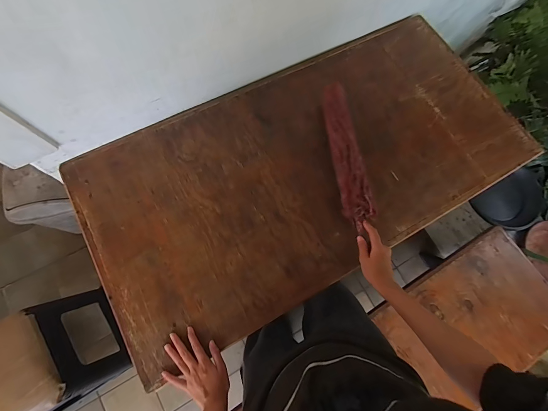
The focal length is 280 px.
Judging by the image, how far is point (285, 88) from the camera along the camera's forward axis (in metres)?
0.782

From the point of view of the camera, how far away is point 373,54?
0.820 meters

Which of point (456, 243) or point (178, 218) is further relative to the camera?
point (456, 243)

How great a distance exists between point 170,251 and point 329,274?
0.361 metres

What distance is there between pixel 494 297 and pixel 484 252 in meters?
0.143

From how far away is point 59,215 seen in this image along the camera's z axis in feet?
3.295

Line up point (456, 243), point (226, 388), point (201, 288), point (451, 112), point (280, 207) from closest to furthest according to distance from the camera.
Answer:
point (226, 388) < point (201, 288) < point (280, 207) < point (451, 112) < point (456, 243)

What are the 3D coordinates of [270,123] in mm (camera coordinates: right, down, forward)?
(-9, -217, 750)

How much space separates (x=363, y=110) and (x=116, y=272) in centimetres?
71.1

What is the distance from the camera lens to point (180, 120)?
28.73 inches

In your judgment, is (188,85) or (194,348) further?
(188,85)

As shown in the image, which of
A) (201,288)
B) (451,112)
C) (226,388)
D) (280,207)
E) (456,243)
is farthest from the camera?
(456,243)

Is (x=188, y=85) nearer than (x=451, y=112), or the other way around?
(x=188, y=85)

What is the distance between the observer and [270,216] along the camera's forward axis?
0.673m

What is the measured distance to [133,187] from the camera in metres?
0.670

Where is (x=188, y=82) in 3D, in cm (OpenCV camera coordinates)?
(-20.6, -29.4, 67.1)

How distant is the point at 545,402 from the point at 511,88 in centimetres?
135.4

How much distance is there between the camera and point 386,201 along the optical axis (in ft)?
2.373

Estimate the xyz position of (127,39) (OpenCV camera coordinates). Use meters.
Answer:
(-0.261, -0.294, 0.495)

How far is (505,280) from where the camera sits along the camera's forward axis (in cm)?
92.5

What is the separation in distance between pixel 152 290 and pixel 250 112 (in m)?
0.498

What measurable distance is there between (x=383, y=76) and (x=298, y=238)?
52.6cm

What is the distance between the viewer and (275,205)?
0.683 meters
